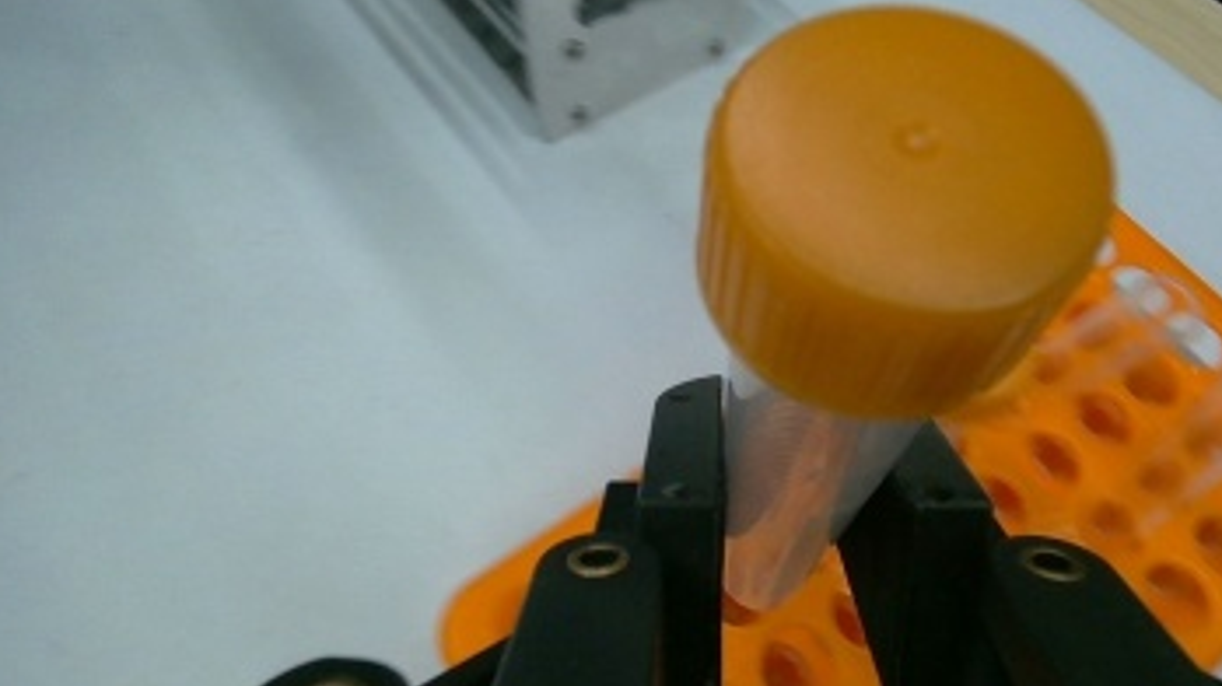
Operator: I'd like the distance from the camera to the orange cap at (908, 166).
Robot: I'd say 0.044 meters.
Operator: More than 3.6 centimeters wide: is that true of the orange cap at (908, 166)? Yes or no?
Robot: no
